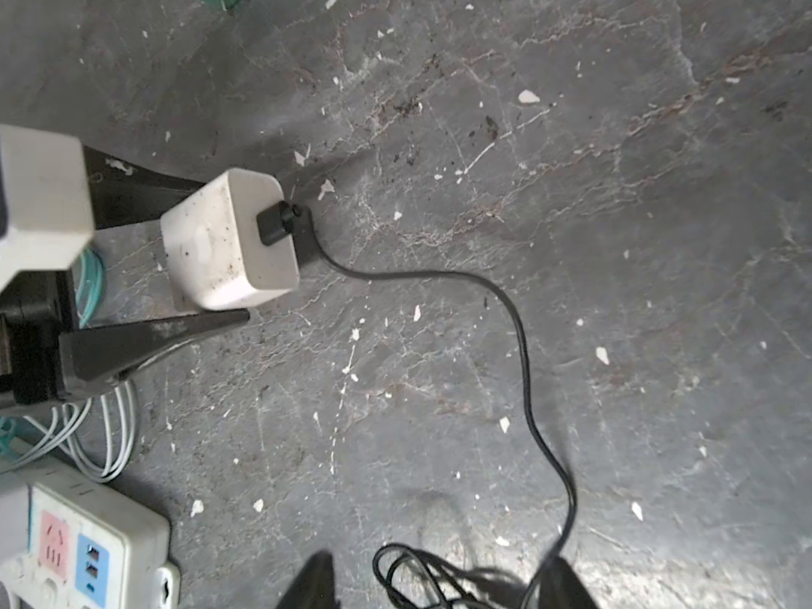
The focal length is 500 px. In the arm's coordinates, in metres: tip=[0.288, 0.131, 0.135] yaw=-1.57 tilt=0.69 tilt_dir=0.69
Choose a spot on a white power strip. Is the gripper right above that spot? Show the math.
White power strip: pixel (96, 578)
Going straight down, the gripper lands at: (576, 432)
Gap right in the image ≈ -0.279 m
Gap up in the image ≈ -0.102 m
Image right, in the arm's axes = (cos(yaw), sin(yaw)) = (cos(-1.57), sin(-1.57)) = (0.001, -1.000)
Image up, in the arm's axes = (-sin(yaw), cos(yaw)) = (1.000, 0.001)
Move = gap right · image right + gap up · image up = -0.279 · (0.001, -1.000) + (-0.102) · (1.000, 0.001) = (-0.102, 0.279) m
Target = tip + move = (0.288, 0.131) + (-0.102, 0.279) = (0.186, 0.410) m
Distance to move = √((-0.102)² + 0.279²) = 0.297 m
Lined up (within 0.02 m)? 0.297 ≥ 0.02, so no
